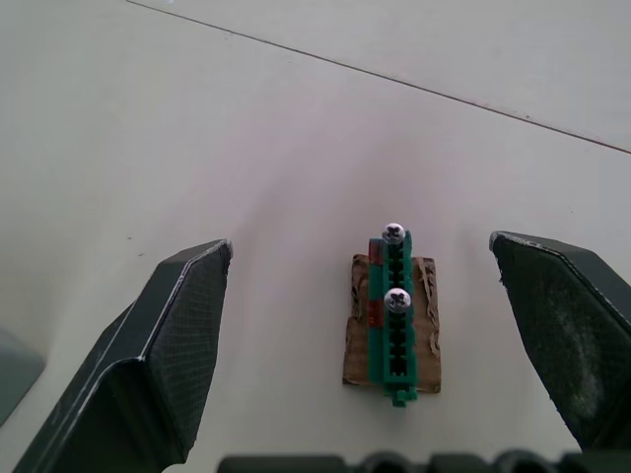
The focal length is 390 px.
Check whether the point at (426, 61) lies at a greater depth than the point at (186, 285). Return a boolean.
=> true
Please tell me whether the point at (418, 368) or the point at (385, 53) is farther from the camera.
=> the point at (385, 53)
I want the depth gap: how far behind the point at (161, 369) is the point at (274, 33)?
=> 0.134 m
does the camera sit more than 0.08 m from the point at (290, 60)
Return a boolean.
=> true
